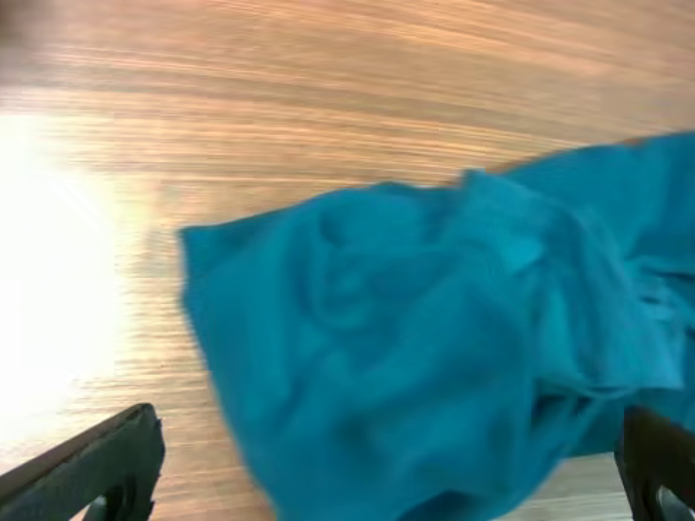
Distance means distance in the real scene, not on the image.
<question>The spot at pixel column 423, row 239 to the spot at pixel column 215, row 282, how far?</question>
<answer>Roughly 10.6 centimetres.</answer>
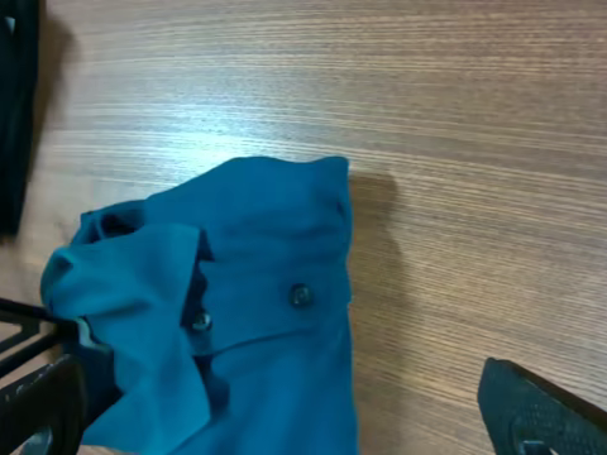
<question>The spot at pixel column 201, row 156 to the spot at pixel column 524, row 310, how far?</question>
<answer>Roughly 25.5 centimetres.</answer>
